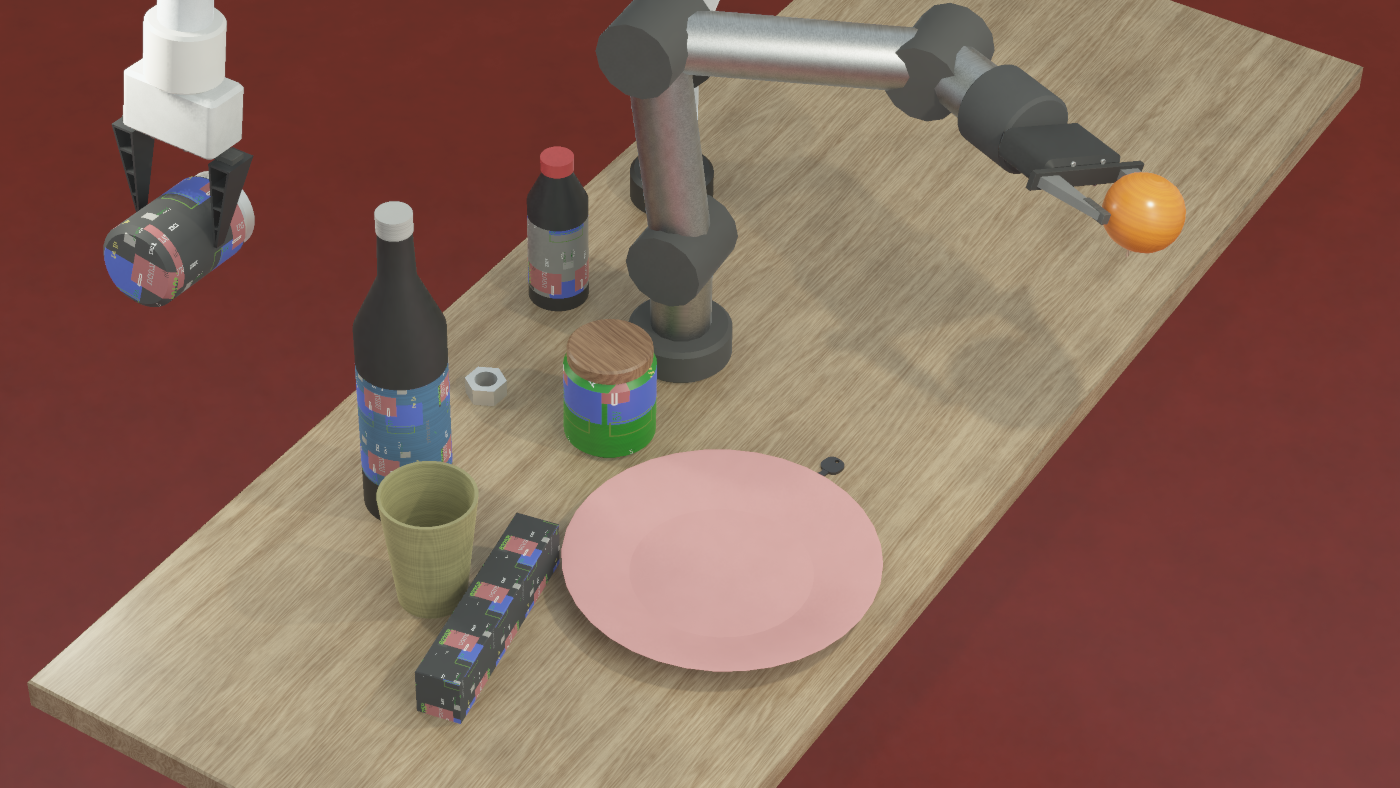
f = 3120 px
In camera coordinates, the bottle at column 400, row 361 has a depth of 2.5 m.
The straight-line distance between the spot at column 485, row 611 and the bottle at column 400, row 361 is 0.2 m.
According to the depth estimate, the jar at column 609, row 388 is 2.6 m from the camera.
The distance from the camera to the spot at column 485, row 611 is 2.5 m.
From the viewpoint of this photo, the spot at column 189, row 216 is 2.7 m away.
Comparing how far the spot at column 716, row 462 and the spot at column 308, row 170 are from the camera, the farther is the spot at column 308, row 170.
